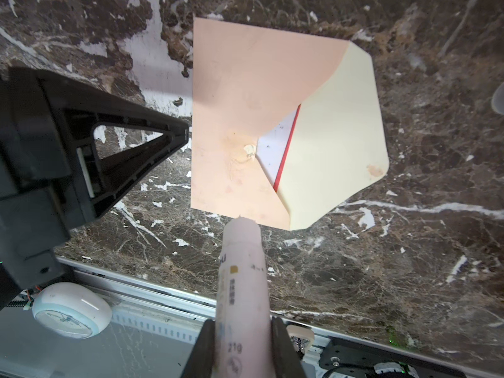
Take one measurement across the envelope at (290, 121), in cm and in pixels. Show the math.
True span ≈ 16.8 cm
Opposite edges: (288, 229), (292, 33)
Apparent span = sqrt((292 - 288)^2 + (229 - 33)^2) = 196 px
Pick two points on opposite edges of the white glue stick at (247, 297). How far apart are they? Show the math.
True span ≈ 2.2 cm
Opposite edges: (217, 297), (268, 297)
Apparent span = 268 - 217 = 51 px
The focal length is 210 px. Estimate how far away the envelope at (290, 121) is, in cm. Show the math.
Depth = focal length * true span / apparent span = 210 * 16.8 / 196 = 18.0 cm
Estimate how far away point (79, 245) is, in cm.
30.1
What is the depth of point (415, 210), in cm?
20.3
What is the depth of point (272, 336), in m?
0.08
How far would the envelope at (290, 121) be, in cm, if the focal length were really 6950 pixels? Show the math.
Depth = focal length * true span / apparent span = 6950 * 16.8 / 196 = 595.7 cm
